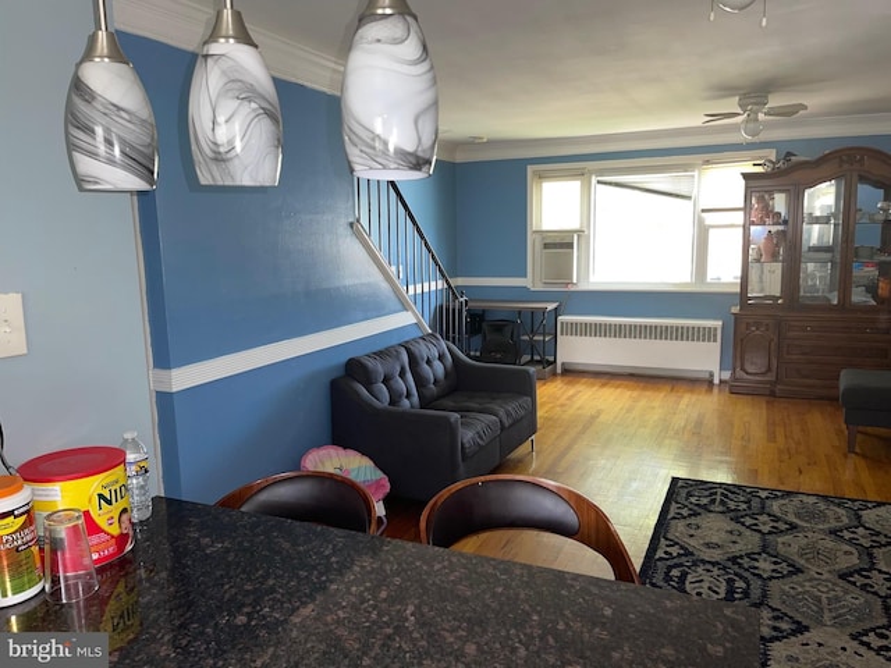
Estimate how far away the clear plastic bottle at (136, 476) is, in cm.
143.0
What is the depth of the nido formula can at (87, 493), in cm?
122.0
